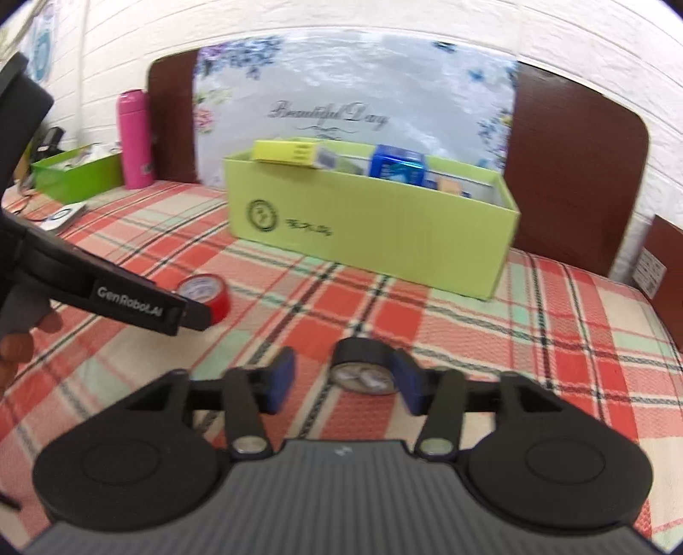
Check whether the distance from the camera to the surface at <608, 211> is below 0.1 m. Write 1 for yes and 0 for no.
0
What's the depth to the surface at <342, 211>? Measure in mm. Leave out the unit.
275
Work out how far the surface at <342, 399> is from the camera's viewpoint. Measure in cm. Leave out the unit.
17.6
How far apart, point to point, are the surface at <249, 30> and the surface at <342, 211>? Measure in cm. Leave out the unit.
37.7
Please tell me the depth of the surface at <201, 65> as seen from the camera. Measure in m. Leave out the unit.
0.404
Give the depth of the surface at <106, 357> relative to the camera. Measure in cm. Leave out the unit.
17.6
